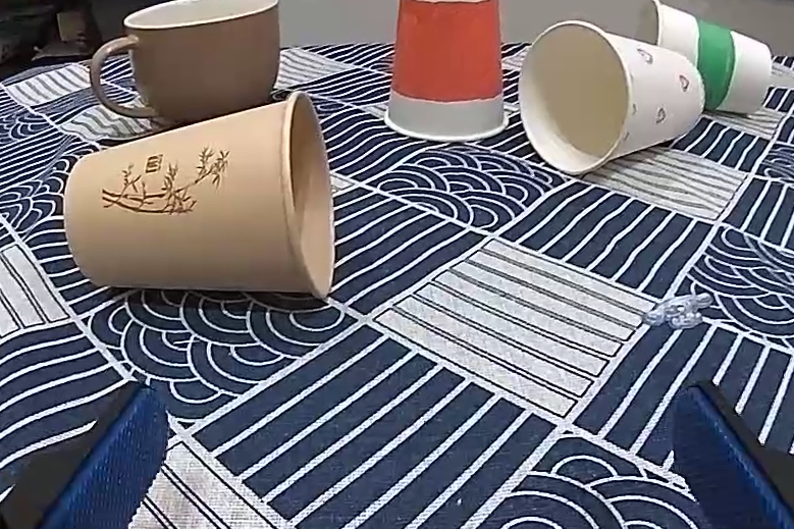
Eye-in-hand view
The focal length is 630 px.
(1) Were the brown mug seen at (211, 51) swapped with the white patterned cup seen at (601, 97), would the brown mug move toward the right side of the frame?
(1) no (2) yes
Solution: 2
(2) If a text caption were centered exactly between the brown mug and the white patterned cup, on which side of the caption would the white patterned cup be: right or left?
(1) right (2) left
Solution: 1
